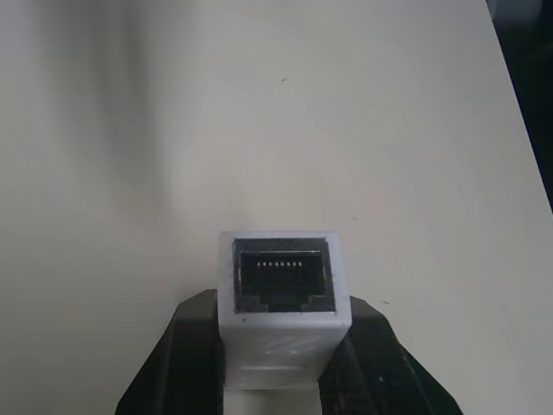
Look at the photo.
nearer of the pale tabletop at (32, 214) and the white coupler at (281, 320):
The white coupler
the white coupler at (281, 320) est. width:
2.1 cm
